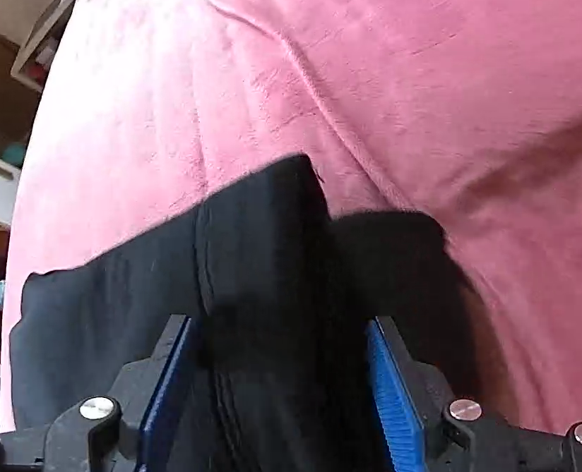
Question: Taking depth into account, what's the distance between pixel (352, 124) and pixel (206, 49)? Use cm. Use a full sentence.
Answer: The 3D distance between pixel (352, 124) and pixel (206, 49) comes to 19.3 cm.

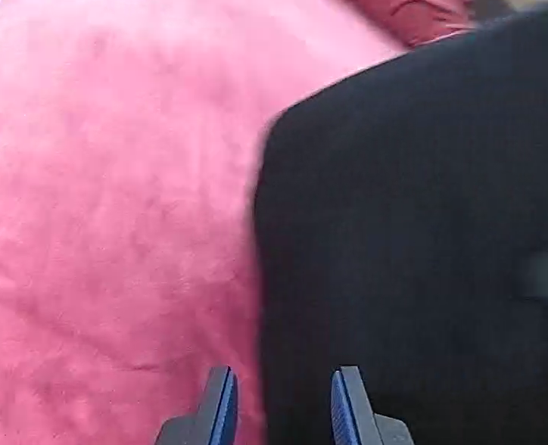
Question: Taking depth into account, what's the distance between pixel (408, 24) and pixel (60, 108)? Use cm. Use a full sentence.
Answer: The 3D distance between pixel (408, 24) and pixel (60, 108) comes to 107.3 cm.

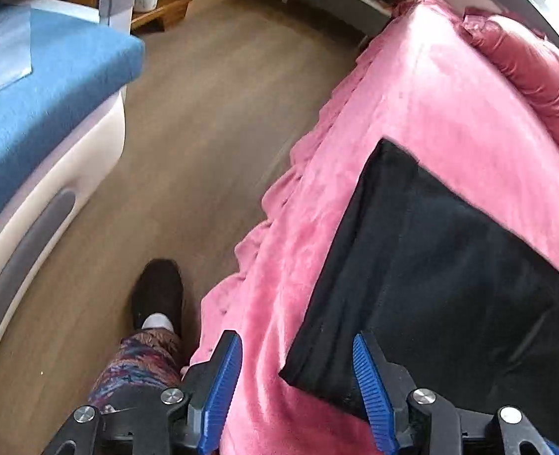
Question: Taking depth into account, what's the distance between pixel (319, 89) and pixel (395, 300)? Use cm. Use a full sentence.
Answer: The 3D distance between pixel (319, 89) and pixel (395, 300) comes to 102.6 cm.

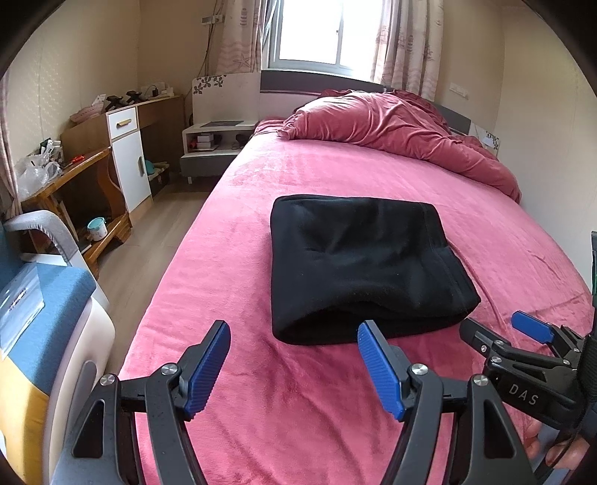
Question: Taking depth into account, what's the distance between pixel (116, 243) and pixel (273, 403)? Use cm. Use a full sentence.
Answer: The 3D distance between pixel (116, 243) and pixel (273, 403) comes to 130.2 cm.

